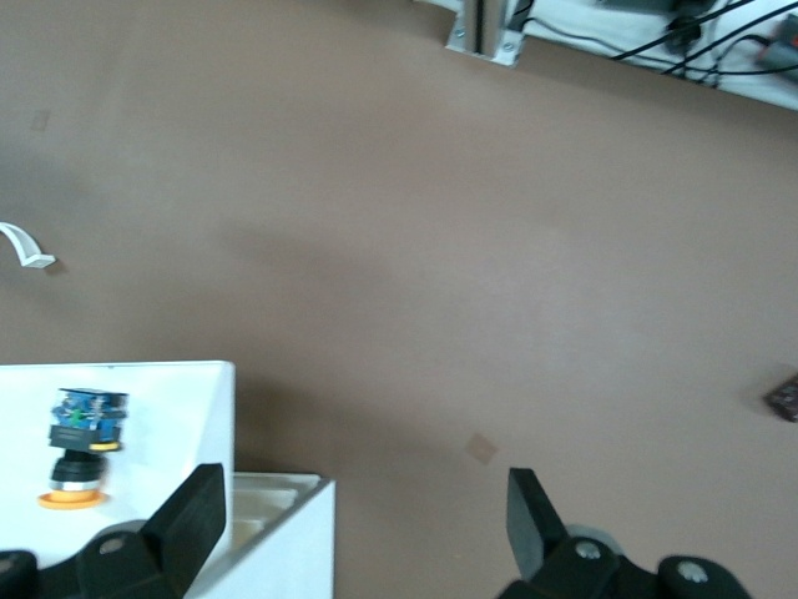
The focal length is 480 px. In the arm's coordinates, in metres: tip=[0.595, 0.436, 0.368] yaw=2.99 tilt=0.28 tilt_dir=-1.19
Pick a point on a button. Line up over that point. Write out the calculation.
Button: pixel (81, 444)
Spot straight below the gripper: (438, 396)
Error right in the picture ≈ -0.228 m
Error up in the picture ≈ -0.017 m
Picture right, in the arm's axes = (cos(yaw), sin(yaw)) = (cos(2.99), sin(2.99)) = (-0.989, 0.151)
Picture up, in the arm's axes = (-sin(yaw), cos(yaw)) = (-0.151, -0.989)
Move = error right × picture right + error up × picture up = -0.228 × (-0.989, 0.151) + (-0.017) × (-0.151, -0.989) = (0.228, -0.018) m
Target = tip + move = (0.595, 0.436) + (0.228, -0.018) = (0.823, 0.418) m
Distance to move = √(0.228² + (-0.018)²) = 0.229 m
Already lined up (within 0.02 m)? 0.229 ≥ 0.02, so no
